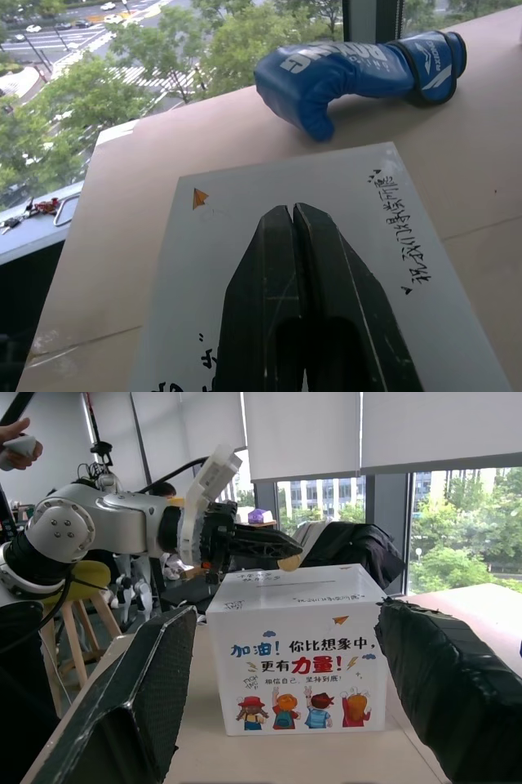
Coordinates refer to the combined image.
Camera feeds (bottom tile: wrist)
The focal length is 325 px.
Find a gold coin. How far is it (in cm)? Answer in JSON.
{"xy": [289, 562], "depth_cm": 35.9}
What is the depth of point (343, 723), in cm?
32.0
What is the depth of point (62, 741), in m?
0.055
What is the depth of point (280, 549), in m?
0.339
